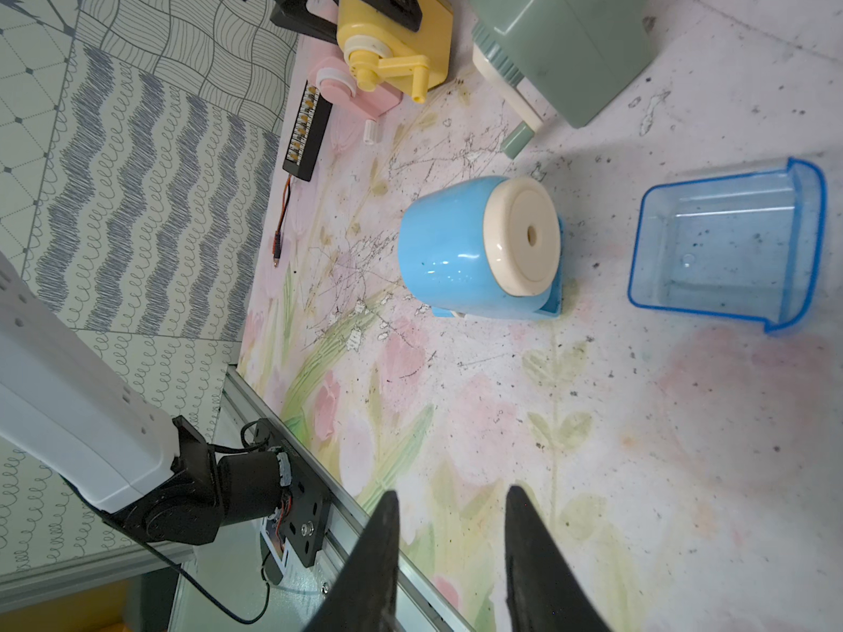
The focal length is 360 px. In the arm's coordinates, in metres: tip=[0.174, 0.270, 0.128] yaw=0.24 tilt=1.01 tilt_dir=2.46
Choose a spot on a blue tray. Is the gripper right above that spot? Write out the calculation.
Blue tray: at (729, 242)
Going straight down, the gripper lands at: (617, 467)
Offset right in the picture ≈ 0.060 m
Offset up in the picture ≈ 0.089 m
Picture right, in the arm's axes = (cos(yaw), sin(yaw)) = (cos(0.24), sin(0.24)) = (0.971, 0.238)
Picture up, in the arm's axes = (-sin(yaw), cos(yaw)) = (-0.238, 0.971)
Move = offset right * picture right + offset up * picture up = 0.060 * (0.971, 0.238) + 0.089 * (-0.238, 0.971) = (0.037, 0.101) m
Goal = tip + move = (0.174, 0.270) + (0.037, 0.101) = (0.211, 0.371) m
Length of the move = sqrt(0.037^2 + 0.101^2) = 0.108 m
Lined up (within 0.02 m)? 0.108 >= 0.02, so no
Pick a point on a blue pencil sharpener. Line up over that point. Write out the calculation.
Blue pencil sharpener: at (478, 235)
Going straight down, the gripper lands at: (617, 467)
Offset right in the picture ≈ -0.013 m
Offset up in the picture ≈ 0.089 m
Picture right, in the arm's axes = (cos(yaw), sin(yaw)) = (cos(0.24), sin(0.24)) = (0.971, 0.238)
Picture up, in the arm's axes = (-sin(yaw), cos(yaw)) = (-0.238, 0.971)
Move = offset right * picture right + offset up * picture up = -0.013 * (0.971, 0.238) + 0.089 * (-0.238, 0.971) = (-0.034, 0.083) m
Goal = tip + move = (0.174, 0.270) + (-0.034, 0.083) = (0.140, 0.353) m
Length of the move = sqrt((-0.034)^2 + 0.083^2) = 0.090 m
Lined up to begin with (within 0.02 m)? 0.090 >= 0.02, so no
